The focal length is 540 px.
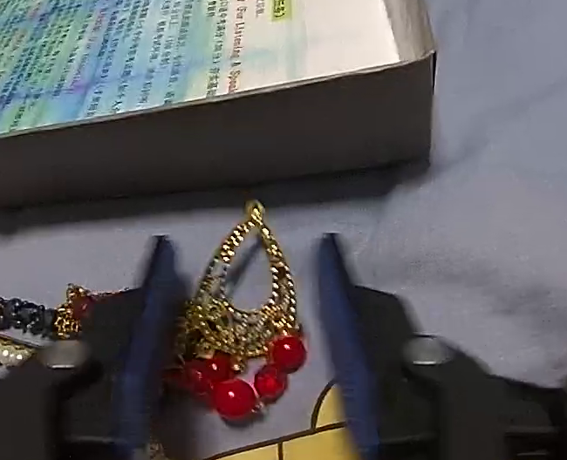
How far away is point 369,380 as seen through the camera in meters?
0.082

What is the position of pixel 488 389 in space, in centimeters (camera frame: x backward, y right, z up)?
(-7.7, 3.1, -2.6)

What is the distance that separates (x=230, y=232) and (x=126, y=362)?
61 millimetres

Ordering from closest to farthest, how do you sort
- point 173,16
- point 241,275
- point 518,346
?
1. point 518,346
2. point 241,275
3. point 173,16

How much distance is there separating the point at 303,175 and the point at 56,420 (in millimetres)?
92

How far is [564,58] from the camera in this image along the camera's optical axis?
0.149 meters

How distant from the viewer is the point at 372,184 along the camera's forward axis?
0.454 feet

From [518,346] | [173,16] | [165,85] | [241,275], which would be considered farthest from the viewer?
[173,16]

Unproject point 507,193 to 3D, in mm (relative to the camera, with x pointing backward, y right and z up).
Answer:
(-125, 55, 7)

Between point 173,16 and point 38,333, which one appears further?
point 173,16

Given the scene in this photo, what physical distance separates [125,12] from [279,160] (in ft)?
0.420

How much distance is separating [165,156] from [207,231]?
0.023 m

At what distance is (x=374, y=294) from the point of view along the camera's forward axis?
102 millimetres

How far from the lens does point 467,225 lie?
4.86 inches

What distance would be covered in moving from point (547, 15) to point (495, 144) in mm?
66

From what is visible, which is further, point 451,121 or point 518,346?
point 451,121

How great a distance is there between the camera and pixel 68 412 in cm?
7.3

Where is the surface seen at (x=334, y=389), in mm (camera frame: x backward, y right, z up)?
(-116, 12, -36)

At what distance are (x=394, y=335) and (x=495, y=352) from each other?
34 mm

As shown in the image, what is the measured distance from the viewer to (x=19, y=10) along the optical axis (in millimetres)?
242

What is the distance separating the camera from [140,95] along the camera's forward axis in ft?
0.594

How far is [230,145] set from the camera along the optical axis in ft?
0.426

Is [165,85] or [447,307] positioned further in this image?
[165,85]
